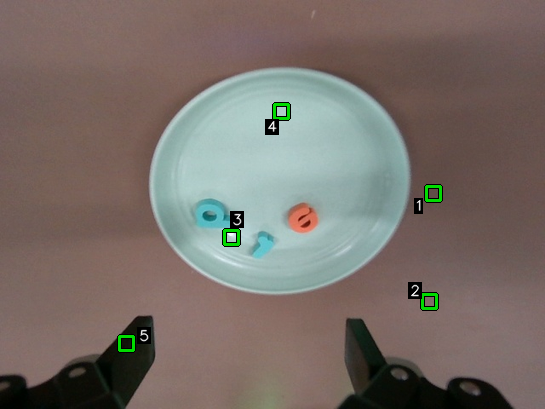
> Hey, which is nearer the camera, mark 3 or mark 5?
Mark 5 is the nearer one.
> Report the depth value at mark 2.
I'd say 35.8 cm.
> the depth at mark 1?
That's 28.4 cm.
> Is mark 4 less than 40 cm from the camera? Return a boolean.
true
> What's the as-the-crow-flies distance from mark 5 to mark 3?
~17.7 cm
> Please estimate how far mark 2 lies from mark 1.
Somewhere around 14.0 cm.
